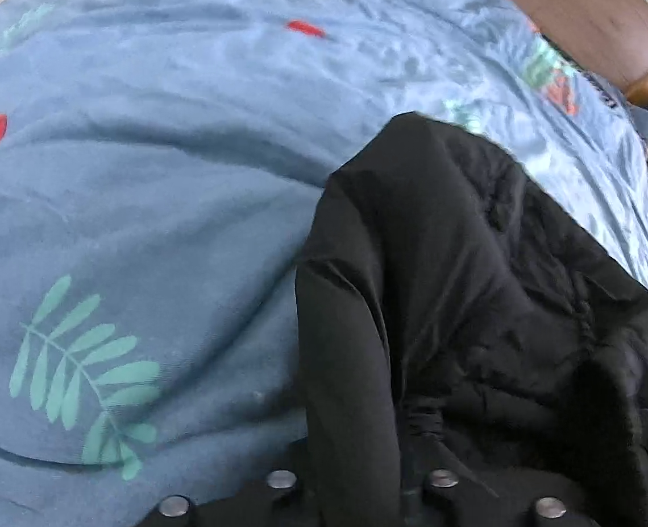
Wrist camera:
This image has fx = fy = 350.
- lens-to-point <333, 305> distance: 0.100 metres
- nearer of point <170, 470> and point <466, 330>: point <170, 470>
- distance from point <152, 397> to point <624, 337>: 0.240 metres
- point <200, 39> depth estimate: 0.242 metres
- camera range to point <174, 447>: 0.109 metres
